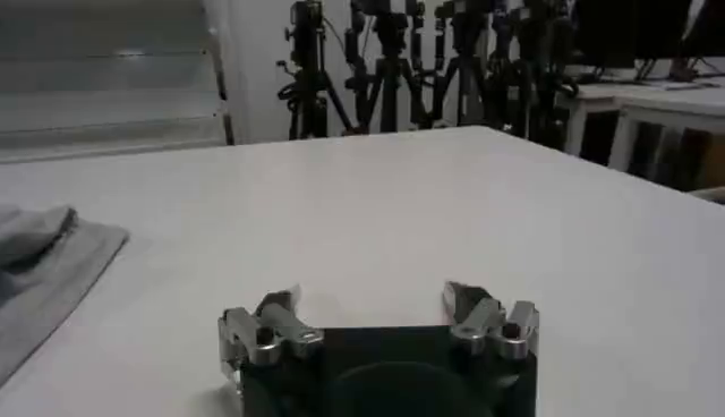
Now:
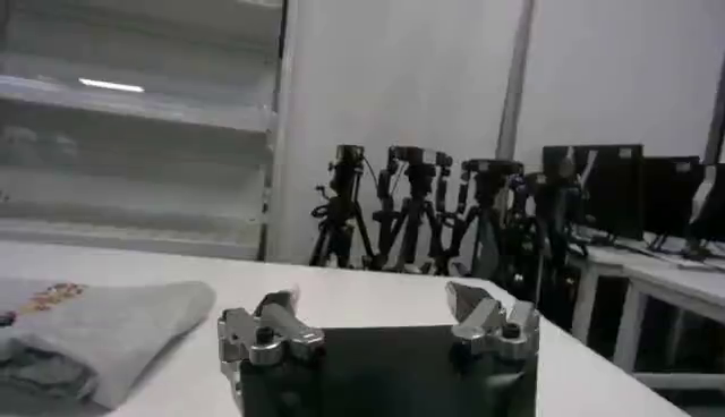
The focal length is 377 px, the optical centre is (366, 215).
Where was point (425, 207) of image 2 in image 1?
[401, 67]
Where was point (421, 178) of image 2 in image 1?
[393, 33]
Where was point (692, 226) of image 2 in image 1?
[684, 43]
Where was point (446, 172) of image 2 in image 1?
[419, 23]
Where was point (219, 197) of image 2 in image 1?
[169, 94]
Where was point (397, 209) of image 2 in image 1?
[370, 72]
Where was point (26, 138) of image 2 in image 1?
out of view
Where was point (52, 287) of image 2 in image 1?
out of view
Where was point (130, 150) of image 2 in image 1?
[44, 52]
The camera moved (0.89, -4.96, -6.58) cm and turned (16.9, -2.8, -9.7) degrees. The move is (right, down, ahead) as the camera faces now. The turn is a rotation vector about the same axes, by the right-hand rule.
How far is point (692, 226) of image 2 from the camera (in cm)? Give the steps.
Match in image 1: (684, 43)
Lens distortion: small
Without the rotation = (684, 43) rotated by (-16.9, 2.8, 9.7) degrees = (709, 214)
Shift in x = 709 - 692 = 17 px
Pixels from centre = 709 - 366 = 343 px
Depth = (focal length * move right - pixels from centre * move ahead) / shift = (377 * 0.89 - 343 * (-6.58)) / 17 = (335.53 - (-2256.94)) / 17 = 2592.47 / 17 = 152.5 cm
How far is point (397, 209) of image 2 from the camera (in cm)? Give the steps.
Match in image 1: (370, 72)
Lens distortion: small
Without the rotation = (370, 72) rotated by (-16.9, 2.8, 9.7) degrees = (401, 193)
Shift in y = 193 - 209 = -16 px
Pixels from centre = 193 - 215 = -22 px
Depth = (focal length * move down - pixels from centre * move ahead) / shift = (377 * (-4.96) - (-22) * (-6.58)) / (-16) = (-1869.92 - 144.76) / (-16) = -2014.68 / (-16) = 125.9 cm
